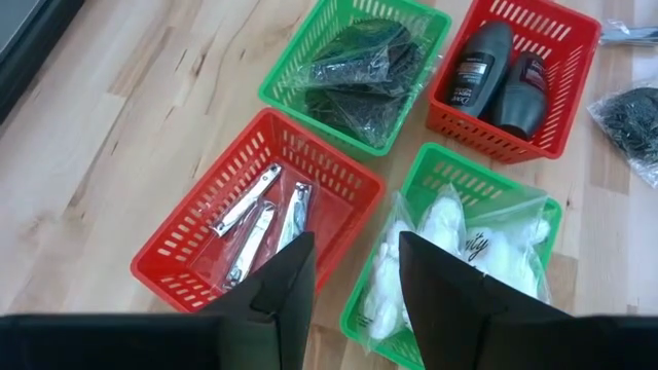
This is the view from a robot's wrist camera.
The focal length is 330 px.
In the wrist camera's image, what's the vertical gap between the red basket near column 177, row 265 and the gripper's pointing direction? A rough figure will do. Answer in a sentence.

Nudge it 9 centimeters down.

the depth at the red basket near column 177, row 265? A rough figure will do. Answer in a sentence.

Its depth is about 26 centimeters.

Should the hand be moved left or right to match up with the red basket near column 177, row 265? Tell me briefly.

Looks like left.

